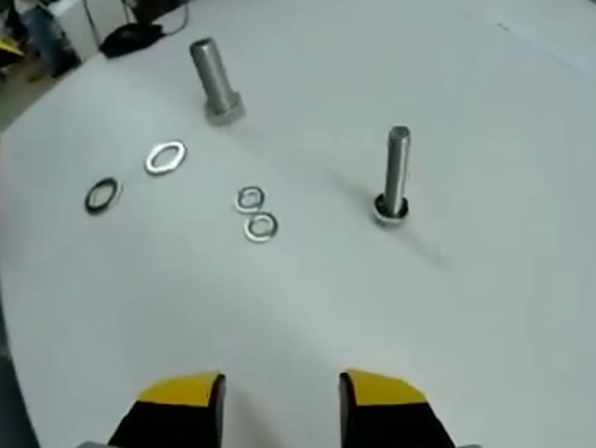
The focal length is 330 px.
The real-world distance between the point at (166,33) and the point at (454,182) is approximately 449 millimetres.
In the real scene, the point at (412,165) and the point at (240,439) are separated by 178 millimetres, point to point.
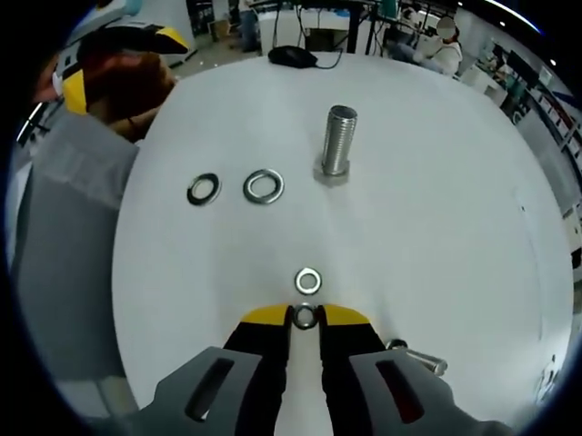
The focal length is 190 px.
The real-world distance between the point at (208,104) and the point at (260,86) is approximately 85 millimetres.
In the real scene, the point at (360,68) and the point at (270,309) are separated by 434 millimetres, point to point.
